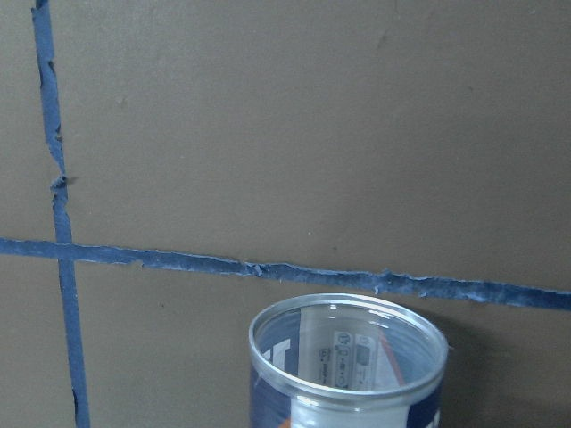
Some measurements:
What is the true 3D distance from the spot at pixel (322, 408) to the spot at pixel (45, 204)? -> It's about 18.2 cm.
What is the true 3D distance from the spot at pixel (234, 239) to the spot at pixel (554, 270)? -> It's about 14.4 cm.
What is the true 3D distance from the spot at pixel (97, 390) to the spot at pixel (511, 364)? -> It's about 22.4 cm.
From where this photo was taken, how far away is the spot at pixel (45, 204)? -> Depth: 22.5 cm.
Quick one: depth of the spot at pixel (234, 239)? -> Its depth is about 20.6 cm.
Which one is closer up, the spot at pixel (500, 295) or the spot at pixel (97, 390)? -> The spot at pixel (500, 295) is in front.
Which of the spot at pixel (511, 364) and the spot at pixel (322, 408) is the camera farther from? -> The spot at pixel (511, 364), it's more distant.
What distance is the spot at pixel (554, 270) from the camera at? -> 17.7 cm or so.
